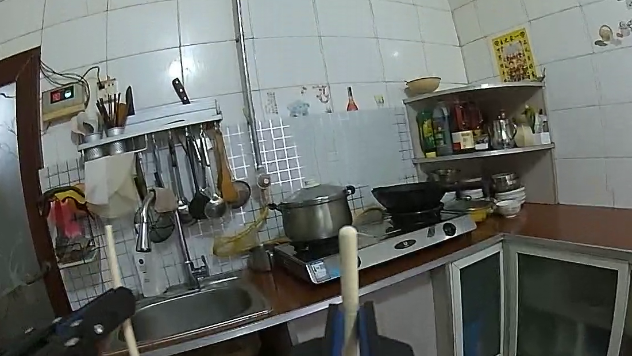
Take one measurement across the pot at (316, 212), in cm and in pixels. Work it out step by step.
Physical size ~ 19.0 cm
Edges: (309, 185), (320, 240)
Apparent size = sqrt((320 - 309)**2 + (240 - 185)**2) = 56 px
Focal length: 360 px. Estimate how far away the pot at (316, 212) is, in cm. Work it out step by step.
Distance from the camera = focal length * physical size / apparent size = 360 * 19.0 / 56 = 122.1 cm
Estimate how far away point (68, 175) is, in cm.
109.1
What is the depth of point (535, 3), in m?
1.412
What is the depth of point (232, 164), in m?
1.402
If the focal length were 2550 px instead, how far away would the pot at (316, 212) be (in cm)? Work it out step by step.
Distance from the camera = focal length * physical size / apparent size = 2550 * 19.0 / 56 = 865.2 cm
